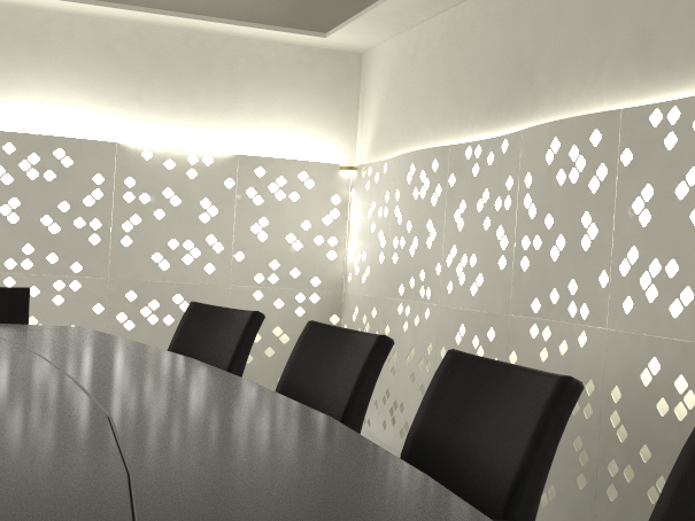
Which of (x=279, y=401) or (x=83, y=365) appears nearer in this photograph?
(x=279, y=401)

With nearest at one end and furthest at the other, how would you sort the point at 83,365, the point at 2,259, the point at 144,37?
the point at 83,365 < the point at 2,259 < the point at 144,37

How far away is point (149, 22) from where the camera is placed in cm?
501

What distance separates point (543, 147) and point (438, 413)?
1798mm

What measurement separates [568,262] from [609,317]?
31 cm

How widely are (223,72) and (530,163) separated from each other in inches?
86.1

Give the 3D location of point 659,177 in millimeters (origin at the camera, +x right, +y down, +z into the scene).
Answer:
(865, -230, 2827)

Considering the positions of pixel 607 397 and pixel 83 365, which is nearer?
pixel 83 365

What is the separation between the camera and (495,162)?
12.4 feet

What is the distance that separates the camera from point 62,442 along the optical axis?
4.11 ft

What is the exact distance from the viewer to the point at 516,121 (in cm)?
376

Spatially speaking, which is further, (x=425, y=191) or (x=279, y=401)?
(x=425, y=191)

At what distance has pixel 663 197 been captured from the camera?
9.19 ft

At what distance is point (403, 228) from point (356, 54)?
4.27ft

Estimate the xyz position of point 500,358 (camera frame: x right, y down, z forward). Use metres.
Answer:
(0.54, 0.35, 3.61)

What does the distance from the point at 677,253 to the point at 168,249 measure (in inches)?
112

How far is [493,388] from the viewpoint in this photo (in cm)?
169

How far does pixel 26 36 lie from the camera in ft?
15.9

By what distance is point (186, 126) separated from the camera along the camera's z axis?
512 cm

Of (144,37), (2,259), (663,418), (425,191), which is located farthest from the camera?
(144,37)

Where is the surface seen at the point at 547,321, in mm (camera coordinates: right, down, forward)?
(661, 204, 3369)

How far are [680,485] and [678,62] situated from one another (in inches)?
78.2

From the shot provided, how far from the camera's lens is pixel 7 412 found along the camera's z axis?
1.45 metres
